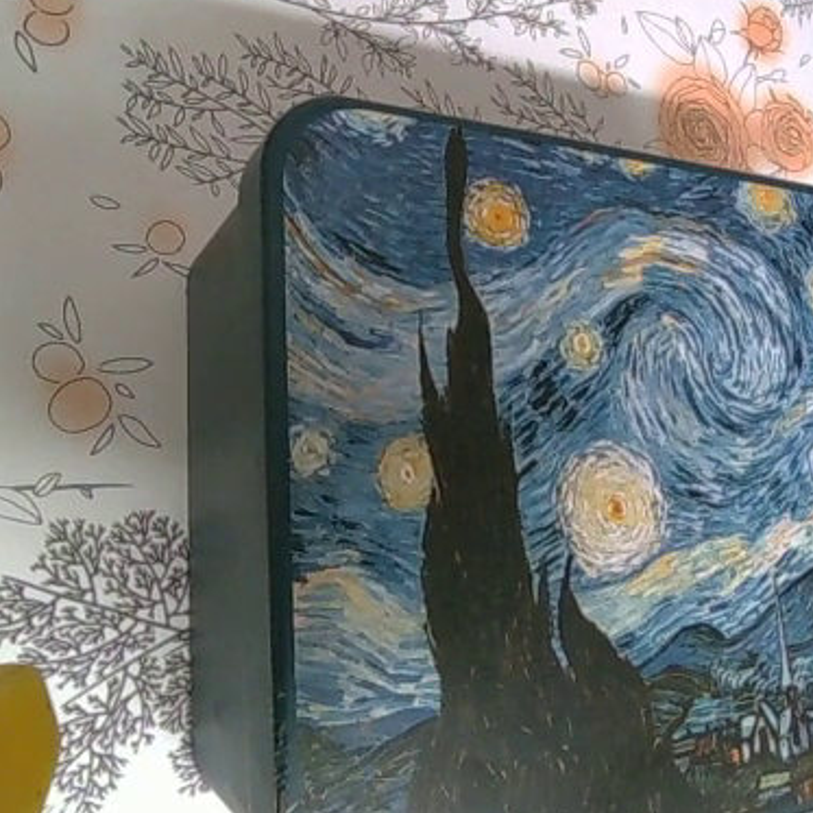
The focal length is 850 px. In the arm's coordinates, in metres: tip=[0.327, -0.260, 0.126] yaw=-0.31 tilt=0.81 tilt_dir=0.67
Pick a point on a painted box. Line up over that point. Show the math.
Painted box: at (585, 482)
Where the gripper would land: (353, 665)
Gap right in the picture: about 0.041 m
Gap up in the picture: about 0.028 m
Picture right, in the arm's axes = (cos(yaw), sin(yaw)) = (cos(-0.31), sin(-0.31)) = (0.952, -0.305)
Picture up, in the arm's axes = (-sin(yaw), cos(yaw)) = (0.305, 0.952)
Move = gap right * picture right + gap up * picture up = 0.041 * (0.952, -0.305) + 0.028 * (0.305, 0.952) = (0.048, 0.014) m
Target = tip + move = (0.327, -0.260) + (0.048, 0.014) = (0.375, -0.246) m
Length of the move = sqrt(0.048^2 + 0.014^2) = 0.050 m
Lined up already (within 0.02 m)? 0.050 >= 0.02, so no
